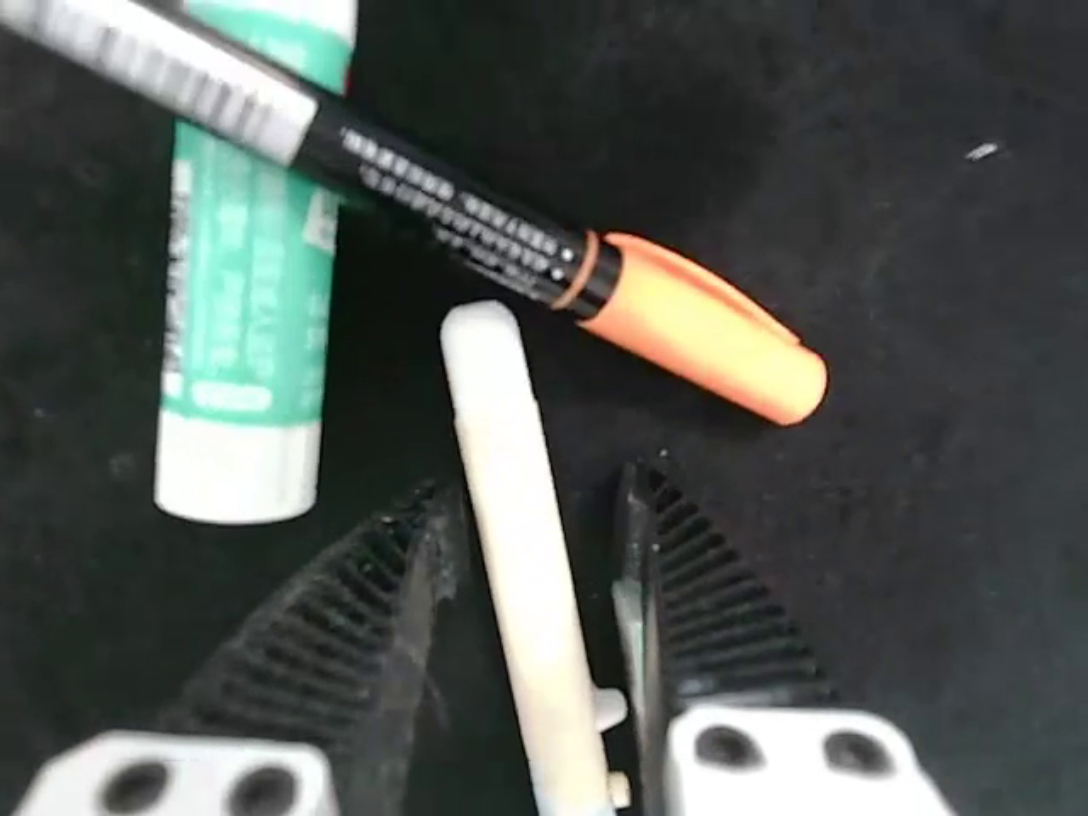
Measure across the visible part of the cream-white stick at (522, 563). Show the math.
True size ~ 1.3 cm
Endpoints: (486, 571), (566, 554)
Size in the image = sqrt((566 - 486)**2 + (571 - 554)**2) = 82 px
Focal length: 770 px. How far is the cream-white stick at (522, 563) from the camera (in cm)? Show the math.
Depth = focal length * true size / size in the image = 770 * 1.3 / 82 = 12.2 cm
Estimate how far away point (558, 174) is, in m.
0.122
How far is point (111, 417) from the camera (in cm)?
11.7
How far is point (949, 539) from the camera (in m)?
0.140
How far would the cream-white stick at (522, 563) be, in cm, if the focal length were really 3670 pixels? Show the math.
Depth = focal length * true size / size in the image = 3670 * 1.3 / 82 = 58.2 cm
